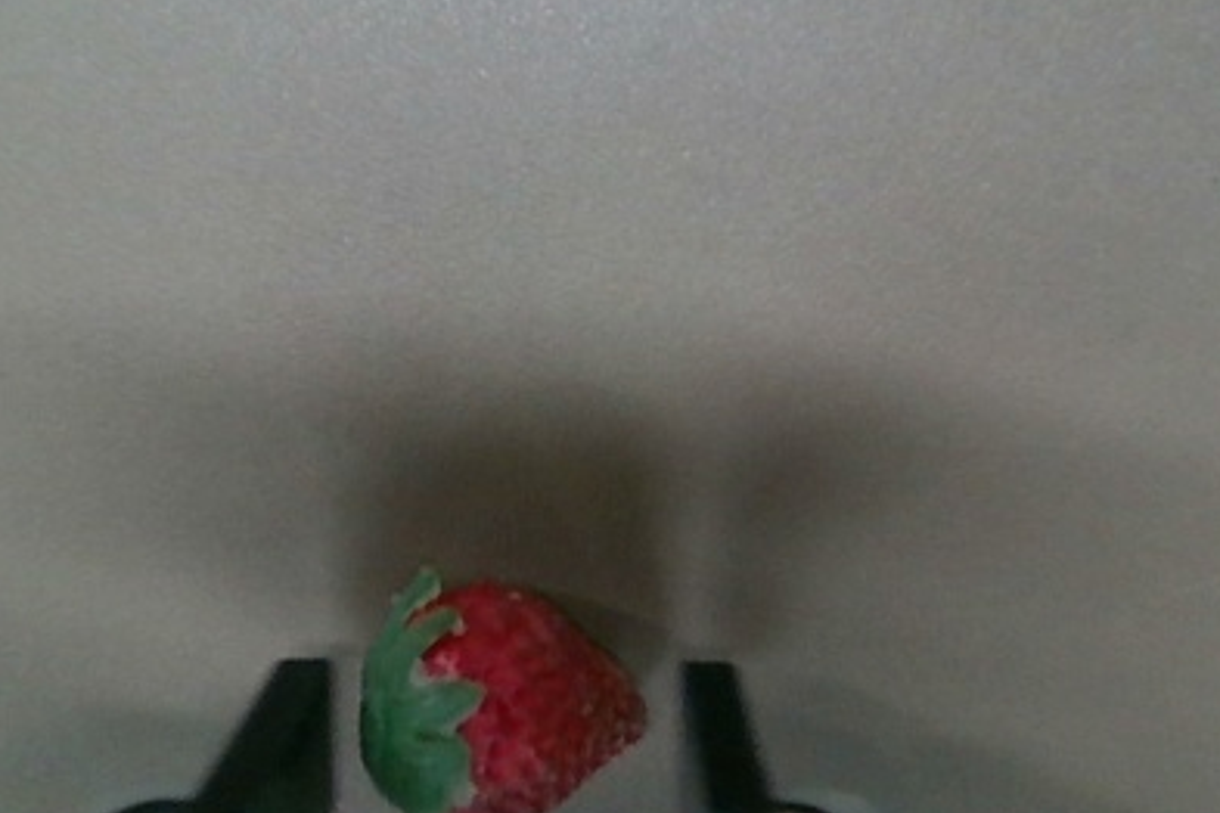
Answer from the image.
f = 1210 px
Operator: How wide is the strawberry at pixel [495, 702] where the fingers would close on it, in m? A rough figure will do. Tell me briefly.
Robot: The span of the strawberry at pixel [495, 702] from edge to edge is 0.03m.
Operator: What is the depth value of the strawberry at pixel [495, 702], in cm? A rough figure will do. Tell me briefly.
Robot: In camera coordinates, the strawberry at pixel [495, 702] has a depth of 14cm.
